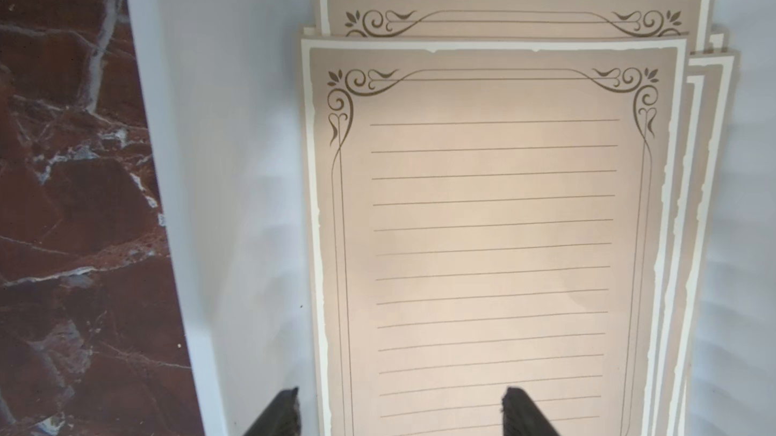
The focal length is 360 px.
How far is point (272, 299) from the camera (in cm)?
15.6
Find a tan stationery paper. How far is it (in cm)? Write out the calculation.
Pixel: (491, 157)
Edge pixels: (313, 281), (660, 282)
Span in the image = √((660 - 313)² + (282 - 281)²) = 347 px
Actual span ≈ 18.6 cm
Depth = focal length × actual span / span in the image = 360 × 18.6 / 347 = 19.3 cm
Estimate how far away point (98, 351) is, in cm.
18.2
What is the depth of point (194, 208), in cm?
11.2
